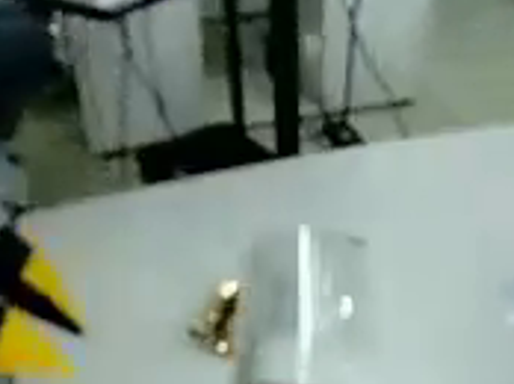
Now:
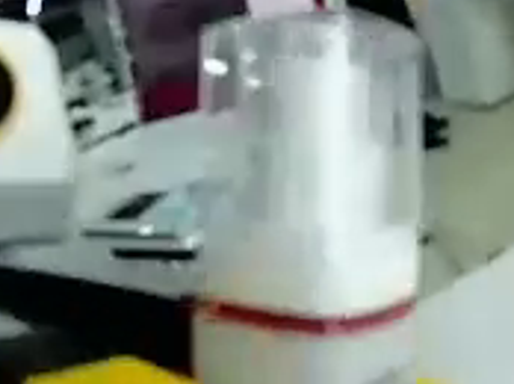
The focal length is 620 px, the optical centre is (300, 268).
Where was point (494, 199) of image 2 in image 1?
[493, 89]
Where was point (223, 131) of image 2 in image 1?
moved
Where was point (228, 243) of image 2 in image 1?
moved
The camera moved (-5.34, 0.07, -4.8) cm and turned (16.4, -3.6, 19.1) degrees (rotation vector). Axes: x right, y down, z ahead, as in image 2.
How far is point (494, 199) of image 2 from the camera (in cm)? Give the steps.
In image 1: (493, 89)
Lens distortion: too large to triangulate
Estimated depth: about 253.2 cm
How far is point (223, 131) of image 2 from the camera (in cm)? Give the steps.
In image 1: it moved, so can't triangulate
Estimated depth: about 8.3 cm
